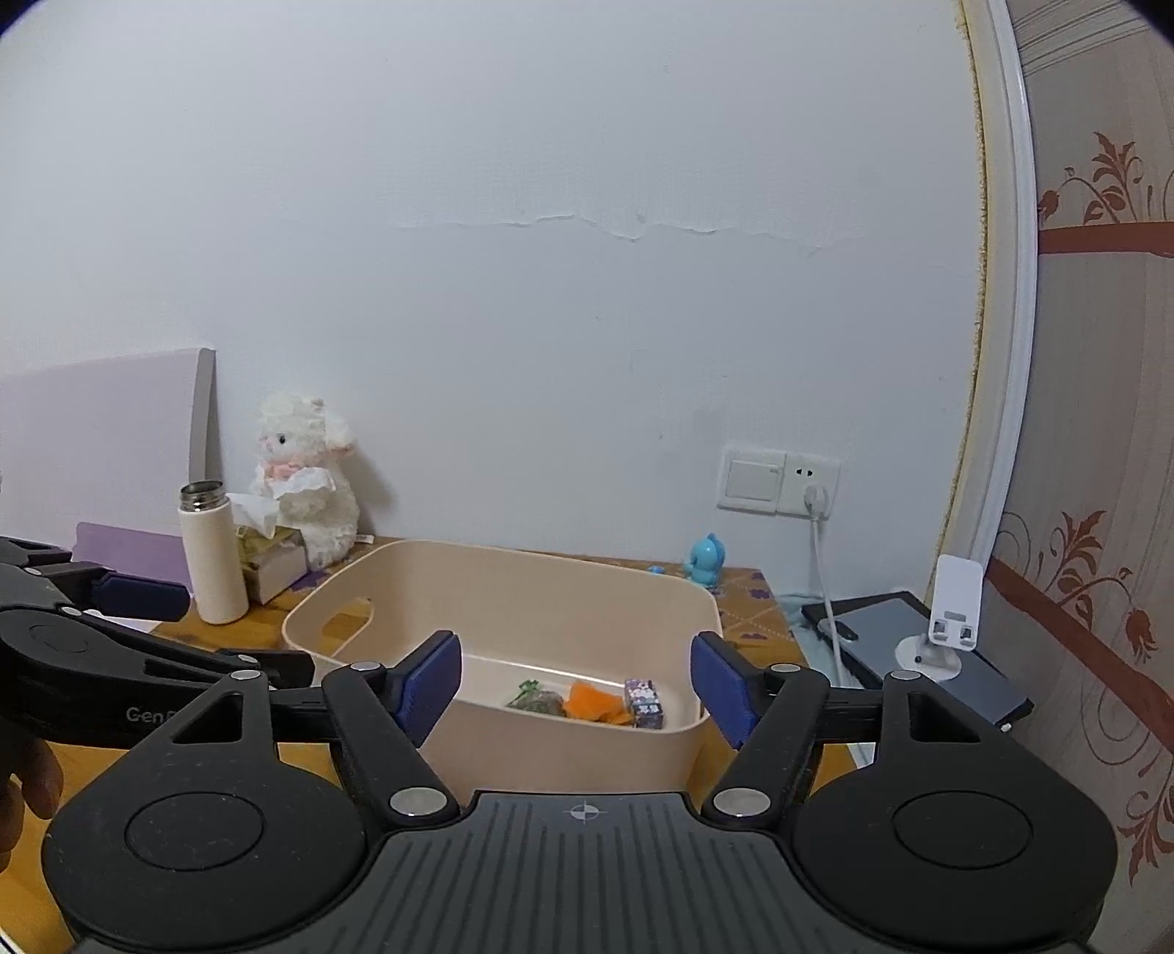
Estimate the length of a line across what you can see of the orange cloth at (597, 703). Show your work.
Actual size ≈ 4.8 cm
Opposite edges: (568, 697), (626, 710)
Size in the image = √((626 - 568)² + (710 - 697)²) = 59 px
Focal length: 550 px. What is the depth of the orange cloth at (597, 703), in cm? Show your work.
Depth = focal length × actual size / size in the image = 550 × 4.8 / 59 = 44.7 cm
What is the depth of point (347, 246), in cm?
64.7
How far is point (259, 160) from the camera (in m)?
0.59
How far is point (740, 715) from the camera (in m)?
0.10
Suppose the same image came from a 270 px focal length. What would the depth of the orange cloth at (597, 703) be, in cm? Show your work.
Depth = focal length × actual size / size in the image = 270 × 4.8 / 59 = 22.0 cm
